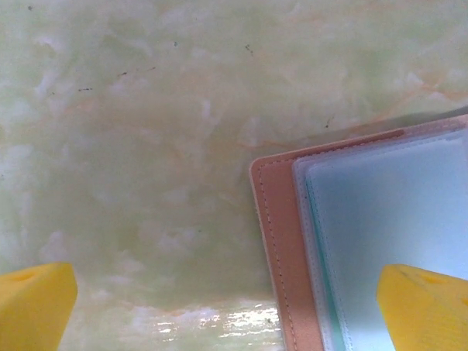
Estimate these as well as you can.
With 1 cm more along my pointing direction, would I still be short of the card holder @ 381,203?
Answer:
yes
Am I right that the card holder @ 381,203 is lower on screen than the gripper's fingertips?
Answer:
No.
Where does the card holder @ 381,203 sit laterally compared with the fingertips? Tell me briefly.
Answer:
5.8 cm to the right.
